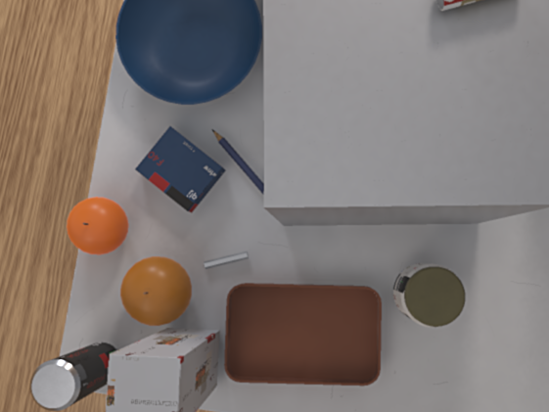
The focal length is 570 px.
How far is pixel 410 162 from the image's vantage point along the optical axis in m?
0.471

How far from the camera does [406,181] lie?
0.470m

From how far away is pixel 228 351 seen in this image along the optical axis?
714mm

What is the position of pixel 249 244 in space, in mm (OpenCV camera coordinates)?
(-32, 49, 738)

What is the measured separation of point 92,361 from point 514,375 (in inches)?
20.01

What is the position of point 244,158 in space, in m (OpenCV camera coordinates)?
(-0.039, -0.062, 0.749)

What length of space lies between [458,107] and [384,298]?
318 mm

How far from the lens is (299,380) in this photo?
70.2cm

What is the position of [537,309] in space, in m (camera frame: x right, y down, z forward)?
(0.333, 0.131, 0.702)

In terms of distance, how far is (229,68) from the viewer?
753 millimetres

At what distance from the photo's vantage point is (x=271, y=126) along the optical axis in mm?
483

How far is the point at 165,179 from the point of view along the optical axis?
726 mm

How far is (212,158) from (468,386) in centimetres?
43.6

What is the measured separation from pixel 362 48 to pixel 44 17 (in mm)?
1242

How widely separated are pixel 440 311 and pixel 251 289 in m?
0.239

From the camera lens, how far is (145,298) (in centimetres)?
66.5

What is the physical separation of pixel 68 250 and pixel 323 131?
110.5 cm

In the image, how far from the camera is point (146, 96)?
2.517 ft
